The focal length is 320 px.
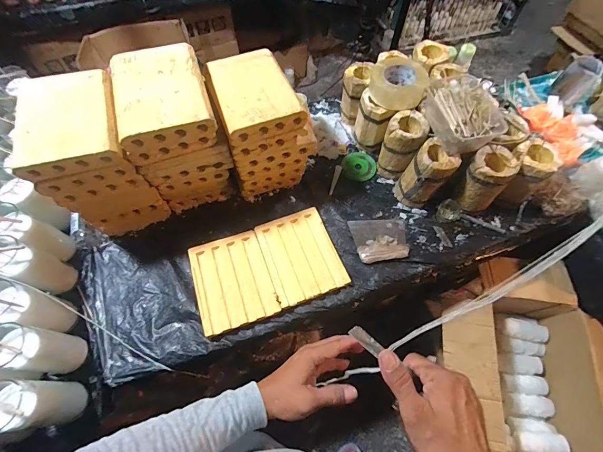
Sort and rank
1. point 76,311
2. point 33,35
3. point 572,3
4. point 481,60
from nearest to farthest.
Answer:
point 76,311 → point 33,35 → point 572,3 → point 481,60

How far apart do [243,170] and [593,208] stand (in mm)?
861

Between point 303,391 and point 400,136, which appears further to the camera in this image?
point 400,136

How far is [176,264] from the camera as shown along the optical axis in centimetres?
72.5

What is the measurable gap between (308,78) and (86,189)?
1.713 metres

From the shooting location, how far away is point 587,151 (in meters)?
0.926

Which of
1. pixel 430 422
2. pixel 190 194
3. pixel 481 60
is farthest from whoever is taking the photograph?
pixel 481 60

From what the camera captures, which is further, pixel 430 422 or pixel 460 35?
pixel 460 35

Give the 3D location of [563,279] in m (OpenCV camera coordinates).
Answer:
(0.688, 0.141, 0.840)

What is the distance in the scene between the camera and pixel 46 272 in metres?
0.644

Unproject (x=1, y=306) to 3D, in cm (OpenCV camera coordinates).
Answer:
(-50.5, 13.6, 53.7)

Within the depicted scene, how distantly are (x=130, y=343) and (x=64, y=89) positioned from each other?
48.1 centimetres

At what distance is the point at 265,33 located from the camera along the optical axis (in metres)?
1.914

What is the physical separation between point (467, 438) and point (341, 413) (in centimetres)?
106.3

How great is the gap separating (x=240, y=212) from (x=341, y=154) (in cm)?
31.8

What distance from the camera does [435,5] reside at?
209.3 centimetres

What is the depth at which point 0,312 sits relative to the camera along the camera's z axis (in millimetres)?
539

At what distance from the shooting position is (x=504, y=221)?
769mm

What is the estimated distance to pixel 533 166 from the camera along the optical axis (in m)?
0.677

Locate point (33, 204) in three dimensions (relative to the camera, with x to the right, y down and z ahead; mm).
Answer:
(-555, -45, 662)

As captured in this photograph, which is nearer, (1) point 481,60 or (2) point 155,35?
(2) point 155,35

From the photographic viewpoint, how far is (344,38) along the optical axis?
1986 mm

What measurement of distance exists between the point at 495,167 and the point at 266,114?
0.503 m
